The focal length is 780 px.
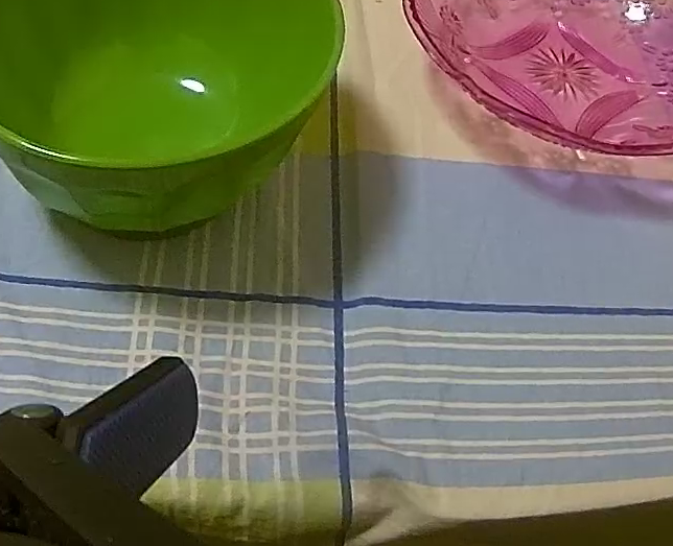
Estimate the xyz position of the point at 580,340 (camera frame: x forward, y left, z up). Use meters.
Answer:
(0.302, -0.097, -0.029)

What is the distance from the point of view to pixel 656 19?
39.6 centimetres

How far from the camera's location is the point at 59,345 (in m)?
0.278

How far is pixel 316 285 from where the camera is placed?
307 millimetres

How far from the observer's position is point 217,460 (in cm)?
26.3

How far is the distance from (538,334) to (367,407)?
0.250 feet

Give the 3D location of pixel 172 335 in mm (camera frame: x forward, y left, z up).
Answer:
(288, 61, -24)

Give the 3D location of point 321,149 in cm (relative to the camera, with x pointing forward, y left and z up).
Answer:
(34.6, 0.7, 5.5)

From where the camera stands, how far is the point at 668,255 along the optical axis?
0.329 m

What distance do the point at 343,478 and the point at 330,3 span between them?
0.174 metres

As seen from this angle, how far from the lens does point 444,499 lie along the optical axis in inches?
10.38

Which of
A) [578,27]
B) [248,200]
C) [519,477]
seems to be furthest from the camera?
[578,27]

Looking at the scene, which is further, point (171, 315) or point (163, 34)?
point (163, 34)

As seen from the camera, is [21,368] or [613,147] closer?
[21,368]

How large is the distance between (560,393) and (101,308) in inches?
6.96

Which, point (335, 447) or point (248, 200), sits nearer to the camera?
point (335, 447)

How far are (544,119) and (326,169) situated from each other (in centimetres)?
11.4

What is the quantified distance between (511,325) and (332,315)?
7.0cm

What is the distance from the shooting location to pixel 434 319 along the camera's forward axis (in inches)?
11.92

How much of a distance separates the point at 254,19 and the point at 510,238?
0.144 metres

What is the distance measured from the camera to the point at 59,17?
1.010 feet

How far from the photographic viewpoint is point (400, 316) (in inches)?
11.91

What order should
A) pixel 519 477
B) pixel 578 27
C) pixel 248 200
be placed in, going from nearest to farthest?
pixel 519 477
pixel 248 200
pixel 578 27
